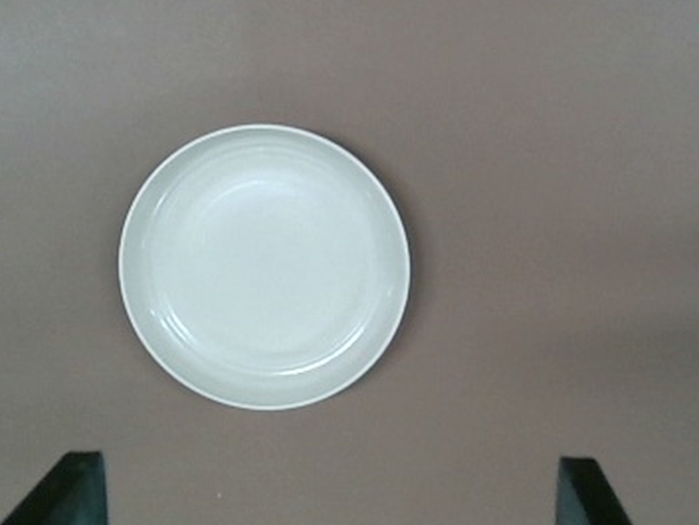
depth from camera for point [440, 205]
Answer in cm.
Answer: 53.1 cm or so.
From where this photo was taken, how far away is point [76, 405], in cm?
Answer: I'd estimate 58.4 cm.
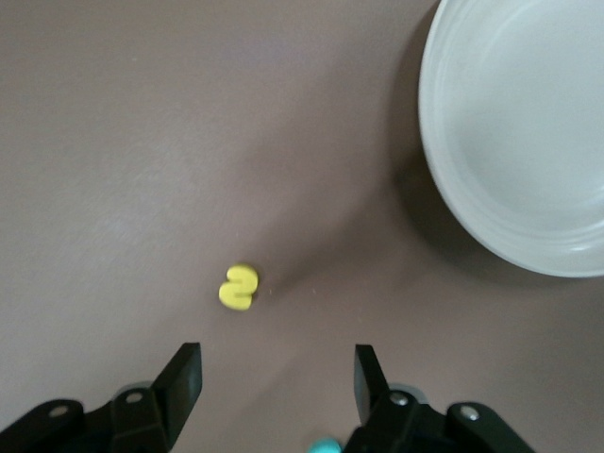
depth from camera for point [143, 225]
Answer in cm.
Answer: 21.1 cm or so.
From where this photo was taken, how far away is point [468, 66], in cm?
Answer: I'd estimate 19.7 cm.
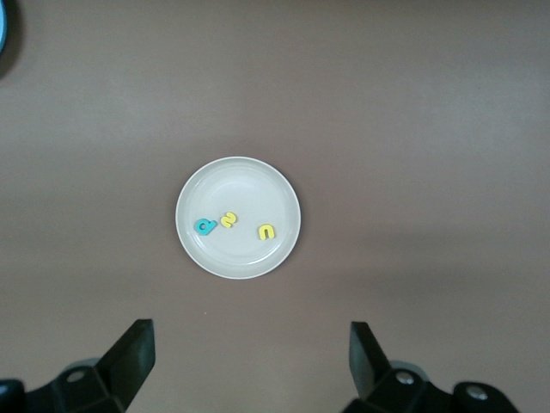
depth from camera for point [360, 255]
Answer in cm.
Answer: 56.1 cm or so.
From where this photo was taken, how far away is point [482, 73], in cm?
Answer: I'd estimate 51.8 cm.
